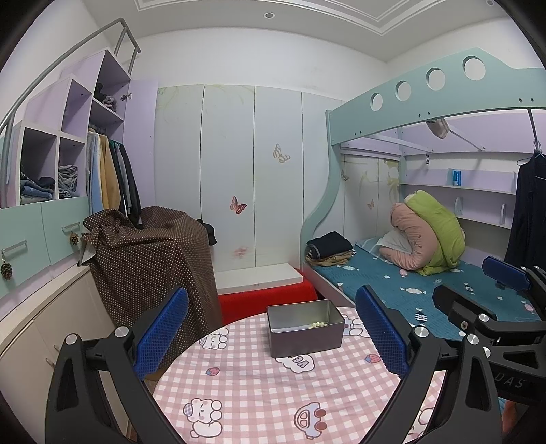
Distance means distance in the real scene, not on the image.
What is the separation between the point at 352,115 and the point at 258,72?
860 millimetres

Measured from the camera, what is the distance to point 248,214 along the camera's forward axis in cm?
160.9

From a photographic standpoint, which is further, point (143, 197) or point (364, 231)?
point (364, 231)

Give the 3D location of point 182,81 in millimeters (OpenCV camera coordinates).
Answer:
(-728, -1168, 1265)

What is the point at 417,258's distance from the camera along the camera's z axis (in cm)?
122.8

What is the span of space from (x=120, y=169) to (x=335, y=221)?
1.704 m

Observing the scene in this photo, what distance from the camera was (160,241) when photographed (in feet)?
2.470

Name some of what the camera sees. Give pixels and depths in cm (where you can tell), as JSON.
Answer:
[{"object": "open grey metal tin", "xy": [305, 328]}, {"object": "round table", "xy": [259, 392], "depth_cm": 27.2}]

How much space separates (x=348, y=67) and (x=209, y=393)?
98.80 inches

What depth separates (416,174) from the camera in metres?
1.731

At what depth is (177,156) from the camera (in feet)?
4.529

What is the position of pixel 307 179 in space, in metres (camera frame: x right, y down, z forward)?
(0.277, -0.398, 1.685)

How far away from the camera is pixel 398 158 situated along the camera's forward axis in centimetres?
187.2

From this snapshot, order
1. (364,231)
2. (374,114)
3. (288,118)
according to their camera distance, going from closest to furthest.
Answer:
(374,114)
(288,118)
(364,231)

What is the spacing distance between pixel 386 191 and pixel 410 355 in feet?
7.188

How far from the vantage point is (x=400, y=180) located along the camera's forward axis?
192.7cm

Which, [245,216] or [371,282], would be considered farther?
[245,216]

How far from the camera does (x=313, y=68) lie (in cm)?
152.6
